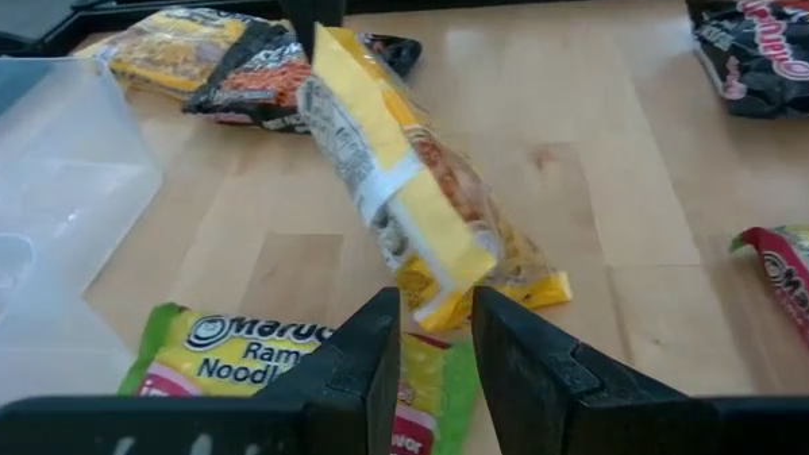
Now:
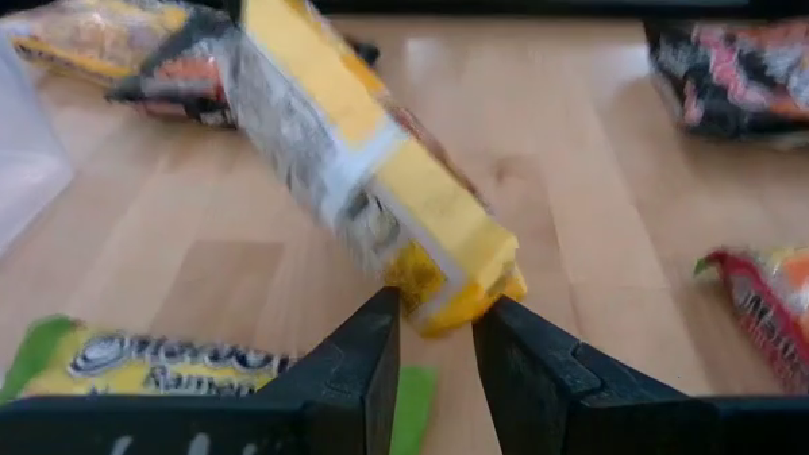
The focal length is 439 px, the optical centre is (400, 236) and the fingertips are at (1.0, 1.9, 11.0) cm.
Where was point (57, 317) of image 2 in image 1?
[168, 305]
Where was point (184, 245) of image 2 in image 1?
[259, 237]
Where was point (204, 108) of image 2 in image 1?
[267, 117]
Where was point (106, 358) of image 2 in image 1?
[212, 336]
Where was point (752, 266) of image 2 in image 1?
[786, 243]
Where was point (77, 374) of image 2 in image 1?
[193, 349]
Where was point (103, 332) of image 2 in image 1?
[206, 316]
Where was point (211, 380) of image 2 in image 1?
[297, 353]
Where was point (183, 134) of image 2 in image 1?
[247, 138]
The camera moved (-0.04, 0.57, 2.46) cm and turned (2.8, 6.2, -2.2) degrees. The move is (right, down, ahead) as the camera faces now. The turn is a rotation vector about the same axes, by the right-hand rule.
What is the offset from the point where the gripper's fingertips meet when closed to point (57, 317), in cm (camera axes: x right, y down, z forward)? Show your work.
In image 1: (168, 305)
Lens distortion: small
With the camera's turn undone = (168, 305) rotated by (-2.8, -6.2, 2.2) degrees = (98, 322)
Disparity in x = 98 − 57 = 41 px
Pixels from centre = 98 − 400 = -302 px
Depth = (focal length × move right − pixels from centre × move ahead) / disparity = (439 × (-0.04) − (-302) × 2.46) / 41 = (-17.56 − (-742.92)) / 41 = 725.36 / 41 = 17.7 cm
Right of the camera ≈ -14.0 cm
Down from the camera ≈ 3.3 cm
Offset = (right, down, depth) − fingertips = (-14.0, 3.3, 17.7) − (1.0, 1.9, 11.0) = (-15.0, 1.4, 6.7) cm
Between the fingers? no
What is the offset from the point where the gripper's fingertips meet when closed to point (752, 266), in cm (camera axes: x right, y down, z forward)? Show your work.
In image 1: (786, 243)
Lens distortion: small
With the camera's turn undone = (786, 243) rotated by (-2.8, -6.2, 2.2) degrees = (709, 276)
Disparity in x = 709 − 752 = -43 px
Pixels from centre = 709 − 400 = 309 px
Depth = (focal length × move right − pixels from centre × move ahead) / disparity = (439 × (-0.04) − 309 × 2.46) / (-43) = (-17.56 − 760.14) / (-43) = -777.7 / (-43) = 18.1 cm
Right of the camera ≈ 14.7 cm
Down from the camera ≈ 1.3 cm
Offset = (right, down, depth) − fingertips = (14.7, 1.3, 18.1) − (1.0, 1.9, 11.0) = (13.7, -0.6, 7.1) cm
Between the fingers? no
